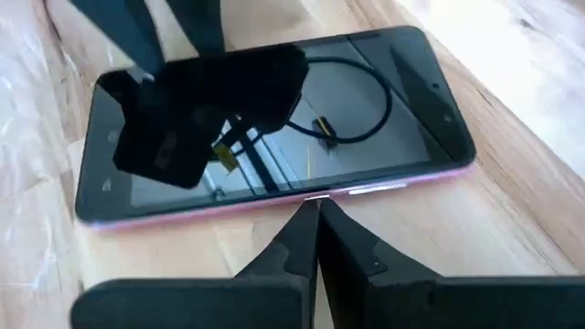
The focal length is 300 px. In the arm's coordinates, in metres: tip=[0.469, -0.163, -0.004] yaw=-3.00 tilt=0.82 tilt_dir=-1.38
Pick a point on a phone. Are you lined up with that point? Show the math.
Phone: at (295, 167)
Spot straight below the gripper: (320, 216)
Offset right in the image ≈ -0.008 m
Offset up in the image ≈ 0.015 m
Image right, in the arm's axes = (cos(yaw), sin(yaw)) = (cos(-3.00), sin(-3.00)) = (-0.990, -0.141)
Image up, in the arm's axes = (-sin(yaw), cos(yaw)) = (0.141, -0.990)
Move = offset right * image right + offset up * image up = -0.008 * (-0.990, -0.141) + 0.015 * (0.141, -0.990) = (0.010, -0.014) m
New position = tip + move = (0.469, -0.163) + (0.010, -0.014) = (0.479, -0.177) m
Distance to move = sqrt(0.010^2 + (-0.014)^2) = 0.017 m
Lined up (within 0.02 m)? 0.017 < 0.02, so yes
